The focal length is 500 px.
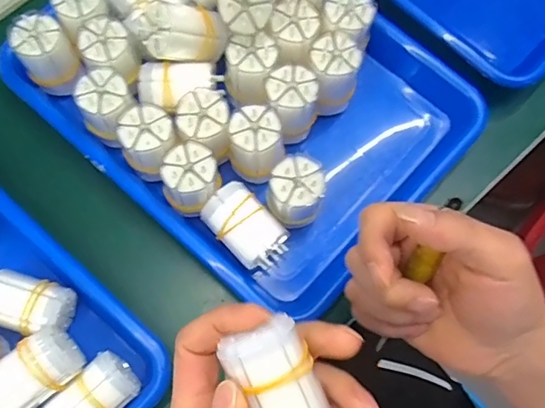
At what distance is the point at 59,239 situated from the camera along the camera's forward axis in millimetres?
391

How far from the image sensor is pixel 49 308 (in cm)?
33.0

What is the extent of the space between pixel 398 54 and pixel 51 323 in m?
0.34

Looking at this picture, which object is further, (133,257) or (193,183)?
(133,257)

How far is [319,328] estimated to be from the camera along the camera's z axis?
23.8cm

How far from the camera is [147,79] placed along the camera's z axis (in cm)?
39.0

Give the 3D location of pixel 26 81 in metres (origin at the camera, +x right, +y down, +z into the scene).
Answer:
(-0.197, -0.098, 0.405)

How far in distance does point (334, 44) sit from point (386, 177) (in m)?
0.11

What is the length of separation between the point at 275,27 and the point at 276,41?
11mm

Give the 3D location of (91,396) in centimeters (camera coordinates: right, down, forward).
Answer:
(-11.8, 12.6, 31.3)

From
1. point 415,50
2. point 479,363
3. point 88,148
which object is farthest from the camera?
point 415,50

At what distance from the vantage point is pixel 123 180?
379 millimetres

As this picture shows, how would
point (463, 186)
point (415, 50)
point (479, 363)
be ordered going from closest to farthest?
point (479, 363) < point (415, 50) < point (463, 186)

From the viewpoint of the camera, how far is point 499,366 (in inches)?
11.51

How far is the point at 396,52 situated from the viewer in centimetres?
43.7

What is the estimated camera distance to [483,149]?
1.562ft

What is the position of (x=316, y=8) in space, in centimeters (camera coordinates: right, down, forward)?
(3.2, -14.5, 39.5)

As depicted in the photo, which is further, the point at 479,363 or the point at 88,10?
the point at 88,10

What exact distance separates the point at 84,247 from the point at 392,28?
1.001 feet

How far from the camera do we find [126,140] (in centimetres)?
35.4

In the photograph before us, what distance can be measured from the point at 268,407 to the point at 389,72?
1.064 ft

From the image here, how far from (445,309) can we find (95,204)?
0.28m

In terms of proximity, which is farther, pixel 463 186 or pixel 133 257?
pixel 463 186
